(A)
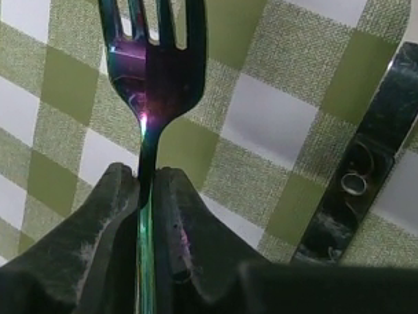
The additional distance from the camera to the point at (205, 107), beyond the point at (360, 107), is 23 mm.
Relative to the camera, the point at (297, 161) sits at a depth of 166 mm.
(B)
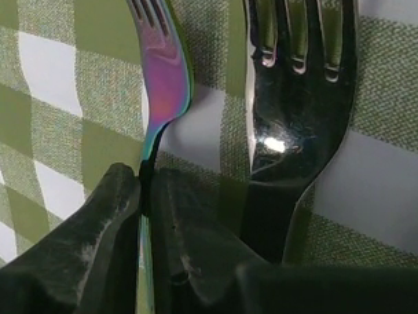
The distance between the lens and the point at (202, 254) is 85 mm.
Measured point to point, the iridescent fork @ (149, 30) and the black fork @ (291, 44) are 35 mm apart.
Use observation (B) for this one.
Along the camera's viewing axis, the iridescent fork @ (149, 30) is 124 mm out.
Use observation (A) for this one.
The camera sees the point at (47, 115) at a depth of 209 mm.
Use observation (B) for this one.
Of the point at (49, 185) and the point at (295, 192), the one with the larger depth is the point at (49, 185).
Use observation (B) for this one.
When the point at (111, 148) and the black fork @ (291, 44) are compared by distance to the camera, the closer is the black fork @ (291, 44).
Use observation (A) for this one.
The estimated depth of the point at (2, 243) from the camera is 257 mm.
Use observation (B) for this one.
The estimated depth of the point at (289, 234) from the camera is 130 mm.
